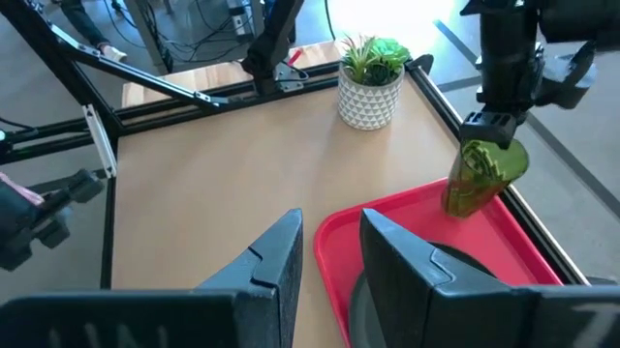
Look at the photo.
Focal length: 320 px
How far should I advance the hand so its fingertips are level with the cup (millimetres)? Number only.
282
am i left of the cup
Yes or no?
yes
